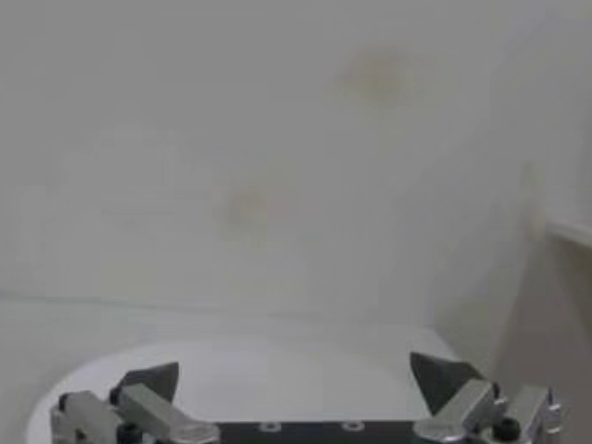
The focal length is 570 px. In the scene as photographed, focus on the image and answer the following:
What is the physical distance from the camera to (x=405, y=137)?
0.740m

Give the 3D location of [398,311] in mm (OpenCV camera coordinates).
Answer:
(137, 121, 774)

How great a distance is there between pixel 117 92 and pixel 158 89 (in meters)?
0.052

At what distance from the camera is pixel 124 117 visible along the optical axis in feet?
2.328

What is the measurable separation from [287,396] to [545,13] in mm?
574

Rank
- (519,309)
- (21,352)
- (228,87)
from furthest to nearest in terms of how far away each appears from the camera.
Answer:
(519,309), (228,87), (21,352)

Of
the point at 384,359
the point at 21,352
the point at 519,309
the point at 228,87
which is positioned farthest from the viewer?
the point at 519,309

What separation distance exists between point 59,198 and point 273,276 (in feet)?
0.954

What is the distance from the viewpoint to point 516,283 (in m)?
0.782

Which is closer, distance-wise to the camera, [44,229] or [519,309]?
[44,229]

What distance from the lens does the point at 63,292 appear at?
730 millimetres

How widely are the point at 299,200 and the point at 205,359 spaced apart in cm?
26.3

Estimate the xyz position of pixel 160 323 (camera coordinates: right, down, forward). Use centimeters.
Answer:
(-16.4, 12.3, 68.1)

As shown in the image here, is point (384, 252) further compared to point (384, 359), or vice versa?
point (384, 252)

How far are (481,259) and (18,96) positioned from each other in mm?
636

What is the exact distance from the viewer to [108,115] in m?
0.709

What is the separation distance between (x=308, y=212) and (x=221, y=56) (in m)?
0.223

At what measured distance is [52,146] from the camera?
2.330 ft

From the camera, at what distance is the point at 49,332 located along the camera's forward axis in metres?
0.625

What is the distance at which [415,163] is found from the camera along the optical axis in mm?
747

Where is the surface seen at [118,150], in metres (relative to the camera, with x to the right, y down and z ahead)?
(-0.223, -0.090, 0.713)

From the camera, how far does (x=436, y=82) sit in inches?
28.90
